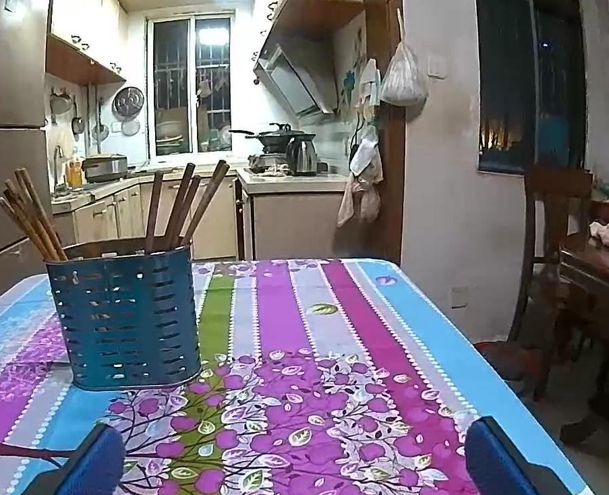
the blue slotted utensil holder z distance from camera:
0.36m
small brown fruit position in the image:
small brown fruit not found
